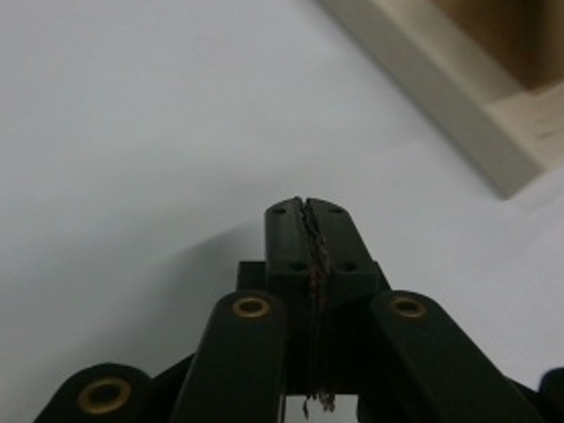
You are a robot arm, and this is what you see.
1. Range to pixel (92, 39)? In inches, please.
6.1in
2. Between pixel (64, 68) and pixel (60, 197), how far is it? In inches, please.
2.0in
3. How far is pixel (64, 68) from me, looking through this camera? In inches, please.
5.8in
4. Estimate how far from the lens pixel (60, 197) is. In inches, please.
4.9in
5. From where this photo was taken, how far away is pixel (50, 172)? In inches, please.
5.0in
